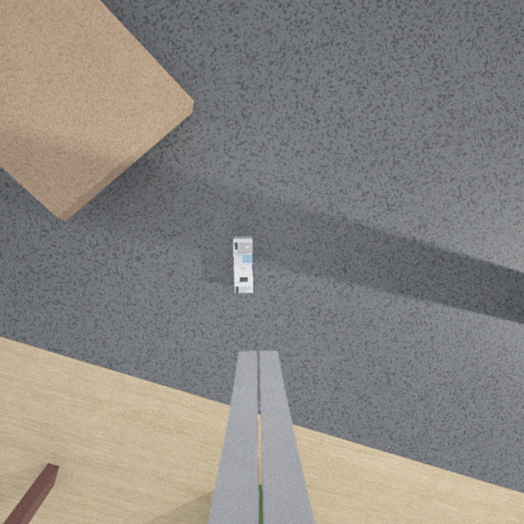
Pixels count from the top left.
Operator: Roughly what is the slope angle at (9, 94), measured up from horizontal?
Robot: about 21°
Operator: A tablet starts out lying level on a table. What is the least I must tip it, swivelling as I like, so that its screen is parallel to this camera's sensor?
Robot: about 13°
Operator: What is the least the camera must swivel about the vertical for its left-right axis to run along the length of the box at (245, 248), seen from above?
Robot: about 90°
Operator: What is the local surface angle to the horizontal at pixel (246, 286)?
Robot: about 1°
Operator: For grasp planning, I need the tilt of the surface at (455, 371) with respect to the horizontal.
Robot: about 0°
